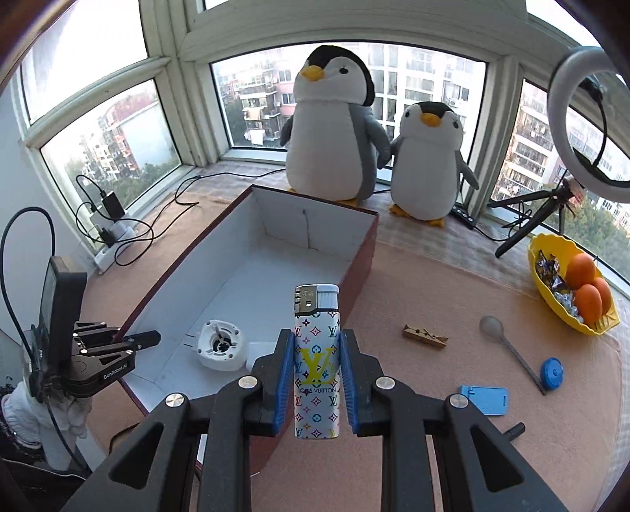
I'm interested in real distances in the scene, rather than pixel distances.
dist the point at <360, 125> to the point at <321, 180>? 122 mm
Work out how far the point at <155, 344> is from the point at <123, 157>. 526 mm
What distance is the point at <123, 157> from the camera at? 424 mm
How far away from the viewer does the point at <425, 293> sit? 315 mm
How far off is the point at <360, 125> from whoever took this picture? 337 mm
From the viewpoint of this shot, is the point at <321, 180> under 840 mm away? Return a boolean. True
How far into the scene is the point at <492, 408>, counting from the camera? 200 mm
